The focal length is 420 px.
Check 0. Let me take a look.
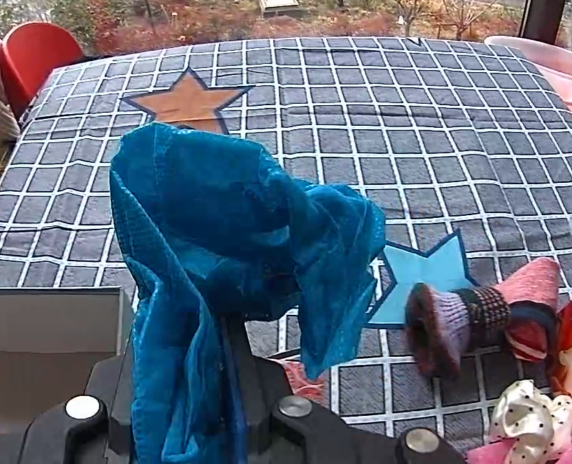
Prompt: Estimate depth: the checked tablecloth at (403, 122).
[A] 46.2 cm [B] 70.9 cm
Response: [A]

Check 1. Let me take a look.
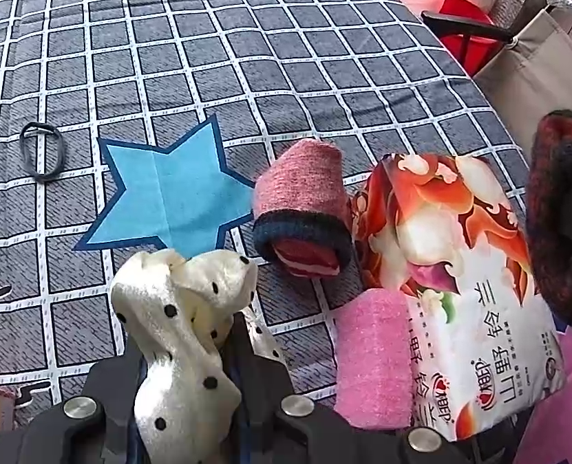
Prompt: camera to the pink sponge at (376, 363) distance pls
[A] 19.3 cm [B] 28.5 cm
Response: [A]

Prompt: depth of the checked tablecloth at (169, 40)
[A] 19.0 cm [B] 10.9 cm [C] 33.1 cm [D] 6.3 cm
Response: [C]

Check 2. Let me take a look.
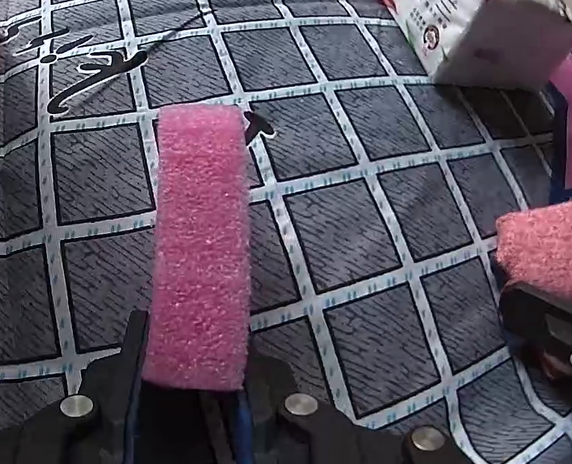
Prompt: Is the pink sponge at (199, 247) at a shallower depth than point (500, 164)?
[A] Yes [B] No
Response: [A]

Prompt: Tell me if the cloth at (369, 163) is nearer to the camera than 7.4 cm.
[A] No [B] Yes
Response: [A]

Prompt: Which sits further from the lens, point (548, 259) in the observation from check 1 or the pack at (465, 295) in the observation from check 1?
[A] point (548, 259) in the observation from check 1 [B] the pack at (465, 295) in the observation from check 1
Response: [B]

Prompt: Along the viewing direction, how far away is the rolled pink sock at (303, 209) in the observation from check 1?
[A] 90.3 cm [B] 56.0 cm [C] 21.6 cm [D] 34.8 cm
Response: [C]

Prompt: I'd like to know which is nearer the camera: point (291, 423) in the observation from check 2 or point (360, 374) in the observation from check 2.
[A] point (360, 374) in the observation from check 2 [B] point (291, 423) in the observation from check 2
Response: [B]

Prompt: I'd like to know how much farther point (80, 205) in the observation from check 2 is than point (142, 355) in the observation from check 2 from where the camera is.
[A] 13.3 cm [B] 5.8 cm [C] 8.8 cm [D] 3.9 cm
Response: [D]

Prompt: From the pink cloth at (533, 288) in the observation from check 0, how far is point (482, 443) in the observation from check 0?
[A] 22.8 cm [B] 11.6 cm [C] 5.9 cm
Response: [B]

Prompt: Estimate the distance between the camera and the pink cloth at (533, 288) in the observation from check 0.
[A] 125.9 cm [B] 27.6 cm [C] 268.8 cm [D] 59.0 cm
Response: [B]

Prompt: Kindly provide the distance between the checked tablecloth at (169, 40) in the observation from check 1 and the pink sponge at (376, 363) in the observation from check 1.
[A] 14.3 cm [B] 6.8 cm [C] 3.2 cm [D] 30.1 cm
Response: [D]

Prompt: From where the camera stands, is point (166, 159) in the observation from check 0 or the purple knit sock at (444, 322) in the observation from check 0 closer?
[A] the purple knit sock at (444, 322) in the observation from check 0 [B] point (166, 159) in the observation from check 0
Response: [B]

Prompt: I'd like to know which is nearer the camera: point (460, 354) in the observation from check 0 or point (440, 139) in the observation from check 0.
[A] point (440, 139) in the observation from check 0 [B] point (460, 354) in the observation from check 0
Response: [B]

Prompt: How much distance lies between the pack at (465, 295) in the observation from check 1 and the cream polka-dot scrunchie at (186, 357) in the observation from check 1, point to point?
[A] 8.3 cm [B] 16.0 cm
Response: [B]

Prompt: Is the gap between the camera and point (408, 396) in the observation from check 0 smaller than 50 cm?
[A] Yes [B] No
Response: [A]

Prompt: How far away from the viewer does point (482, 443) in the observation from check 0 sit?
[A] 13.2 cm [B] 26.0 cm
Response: [B]

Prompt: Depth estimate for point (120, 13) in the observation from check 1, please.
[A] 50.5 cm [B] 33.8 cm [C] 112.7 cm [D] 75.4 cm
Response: [B]

